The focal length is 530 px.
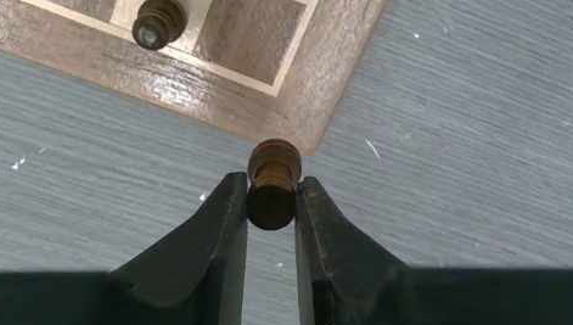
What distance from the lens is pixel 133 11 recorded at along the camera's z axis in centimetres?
17.3

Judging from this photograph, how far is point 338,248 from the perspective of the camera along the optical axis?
0.092 meters

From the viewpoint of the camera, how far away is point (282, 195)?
0.139m

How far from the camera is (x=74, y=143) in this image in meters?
0.218

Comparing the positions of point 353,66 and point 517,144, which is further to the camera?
point 517,144

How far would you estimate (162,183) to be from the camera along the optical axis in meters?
0.228

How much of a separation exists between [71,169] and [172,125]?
48mm

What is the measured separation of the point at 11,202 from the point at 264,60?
13.3cm

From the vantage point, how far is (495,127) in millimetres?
226

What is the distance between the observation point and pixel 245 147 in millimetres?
224

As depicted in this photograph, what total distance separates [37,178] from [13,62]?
0.167 ft

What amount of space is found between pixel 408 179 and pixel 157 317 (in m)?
0.200

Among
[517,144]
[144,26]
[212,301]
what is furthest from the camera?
[517,144]

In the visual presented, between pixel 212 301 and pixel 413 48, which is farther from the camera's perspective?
pixel 413 48

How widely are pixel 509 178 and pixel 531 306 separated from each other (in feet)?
0.722

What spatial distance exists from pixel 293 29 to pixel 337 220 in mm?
92

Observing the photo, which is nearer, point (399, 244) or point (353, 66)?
point (353, 66)

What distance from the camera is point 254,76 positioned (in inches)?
7.27

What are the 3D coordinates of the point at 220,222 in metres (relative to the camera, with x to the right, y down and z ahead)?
(-0.013, 0.012, 0.105)

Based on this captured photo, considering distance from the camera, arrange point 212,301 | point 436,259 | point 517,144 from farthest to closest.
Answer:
point 436,259
point 517,144
point 212,301

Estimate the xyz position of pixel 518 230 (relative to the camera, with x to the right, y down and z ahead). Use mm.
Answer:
(108, 31, 249)

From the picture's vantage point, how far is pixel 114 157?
0.729 feet

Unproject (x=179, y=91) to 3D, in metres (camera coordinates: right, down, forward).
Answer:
(-0.038, -0.025, 0.186)
